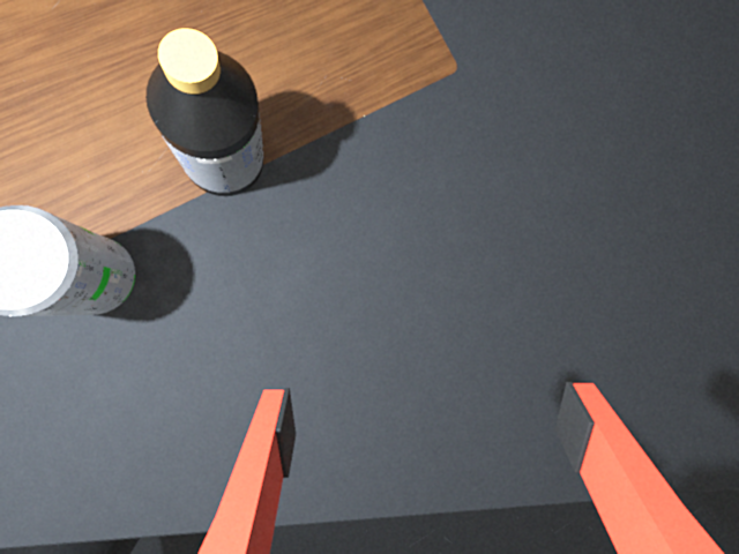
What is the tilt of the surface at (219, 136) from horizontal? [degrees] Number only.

57

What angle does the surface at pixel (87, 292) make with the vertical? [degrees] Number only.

0

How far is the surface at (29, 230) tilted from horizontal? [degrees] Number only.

0

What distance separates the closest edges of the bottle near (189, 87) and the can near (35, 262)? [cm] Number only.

8.1

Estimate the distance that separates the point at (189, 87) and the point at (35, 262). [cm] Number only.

13.8

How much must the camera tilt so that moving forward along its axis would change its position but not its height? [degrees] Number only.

78

